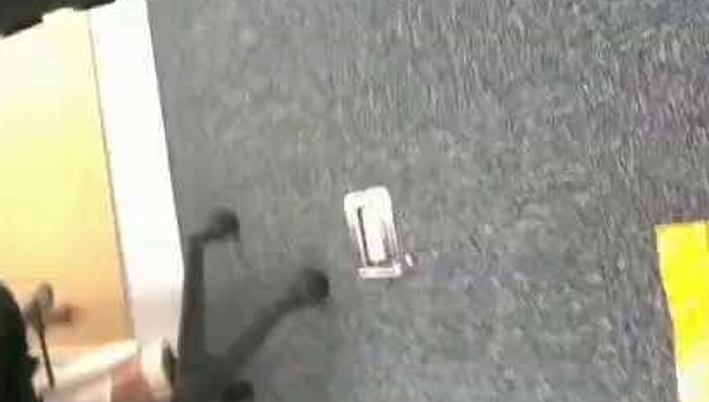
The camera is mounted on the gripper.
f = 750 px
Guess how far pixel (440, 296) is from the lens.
Approximately 574 millimetres
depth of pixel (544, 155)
Approximately 479 millimetres
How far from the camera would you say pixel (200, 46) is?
Approximately 796 millimetres
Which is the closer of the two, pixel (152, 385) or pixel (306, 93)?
Pixel (306, 93)
